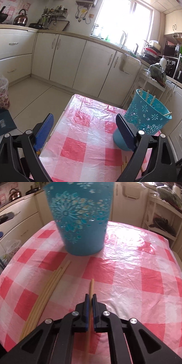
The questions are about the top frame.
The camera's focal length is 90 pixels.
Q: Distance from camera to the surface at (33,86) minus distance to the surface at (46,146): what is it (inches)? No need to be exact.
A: 33 inches
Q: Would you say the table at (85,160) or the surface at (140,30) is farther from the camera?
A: the surface at (140,30)
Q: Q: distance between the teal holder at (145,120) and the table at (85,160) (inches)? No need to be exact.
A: 6 inches
